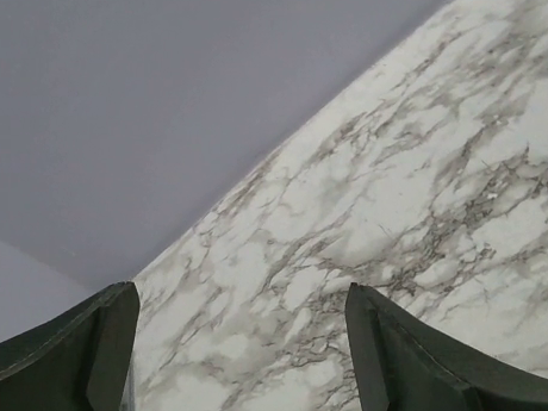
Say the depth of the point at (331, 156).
around 59.4 cm
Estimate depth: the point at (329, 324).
around 44.2 cm
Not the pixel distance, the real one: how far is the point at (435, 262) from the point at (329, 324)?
around 11.4 cm
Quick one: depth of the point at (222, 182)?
around 71.3 cm
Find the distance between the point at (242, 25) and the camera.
around 60.1 cm
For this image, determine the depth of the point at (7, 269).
around 63.6 cm
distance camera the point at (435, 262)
around 40.7 cm
